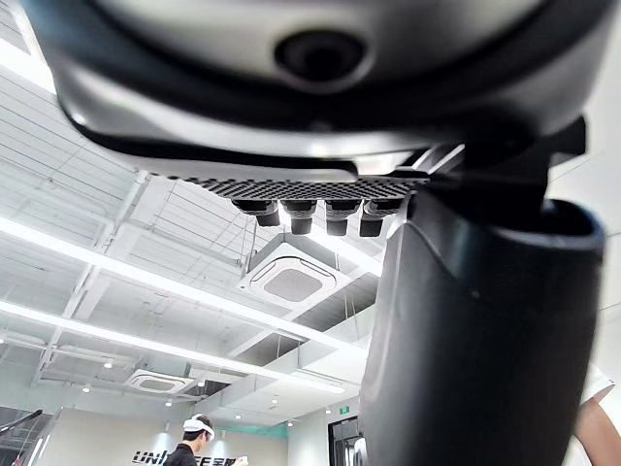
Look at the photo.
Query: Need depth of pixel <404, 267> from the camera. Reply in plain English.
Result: The range from the camera to pixel <404, 267> is 6.8 cm.
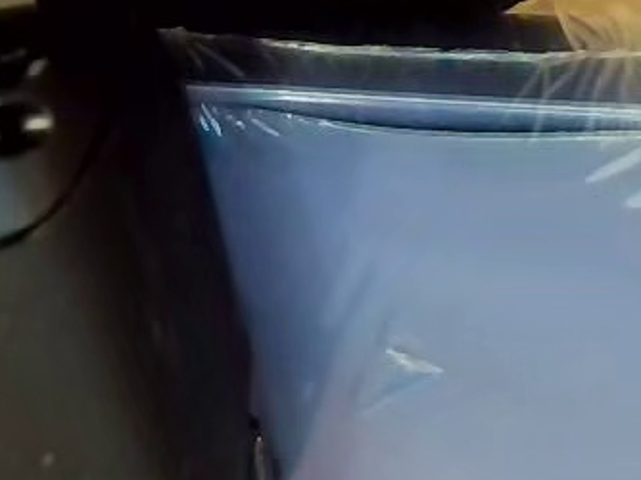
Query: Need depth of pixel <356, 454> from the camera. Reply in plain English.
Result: The range from the camera to pixel <356, 454> is 10.7 cm.
